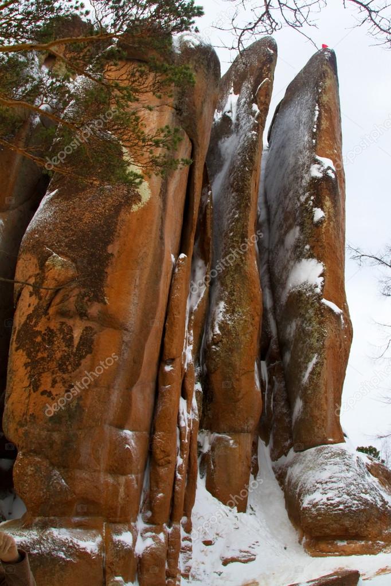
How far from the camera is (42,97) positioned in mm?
6285

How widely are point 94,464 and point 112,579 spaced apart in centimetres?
126

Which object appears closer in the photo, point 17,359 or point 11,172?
point 17,359

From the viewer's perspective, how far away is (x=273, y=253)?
12.4 m

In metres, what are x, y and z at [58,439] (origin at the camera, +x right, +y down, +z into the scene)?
(-1.58, 1.69, 6.94)

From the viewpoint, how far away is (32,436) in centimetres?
691

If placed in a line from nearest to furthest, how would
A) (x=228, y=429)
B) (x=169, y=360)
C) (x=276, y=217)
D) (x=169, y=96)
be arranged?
(x=169, y=96), (x=169, y=360), (x=228, y=429), (x=276, y=217)

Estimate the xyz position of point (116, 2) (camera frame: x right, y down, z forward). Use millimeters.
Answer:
(-823, -3040, 6293)

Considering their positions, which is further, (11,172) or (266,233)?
(266,233)

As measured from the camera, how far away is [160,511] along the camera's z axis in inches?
294

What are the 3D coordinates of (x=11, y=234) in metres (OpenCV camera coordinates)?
(-2.81, -0.89, 9.20)

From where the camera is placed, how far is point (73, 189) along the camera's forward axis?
8.23m

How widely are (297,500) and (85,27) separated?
7738mm

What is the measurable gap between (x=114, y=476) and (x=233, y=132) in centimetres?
830

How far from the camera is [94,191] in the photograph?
8.12 m

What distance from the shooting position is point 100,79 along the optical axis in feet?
19.9

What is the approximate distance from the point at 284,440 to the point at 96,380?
443cm

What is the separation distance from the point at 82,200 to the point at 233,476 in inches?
193

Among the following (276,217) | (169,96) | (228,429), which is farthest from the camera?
(276,217)

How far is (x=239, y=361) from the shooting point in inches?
407

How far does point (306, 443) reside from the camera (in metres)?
9.73

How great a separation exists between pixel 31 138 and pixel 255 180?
4.30 meters

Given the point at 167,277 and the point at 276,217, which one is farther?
the point at 276,217
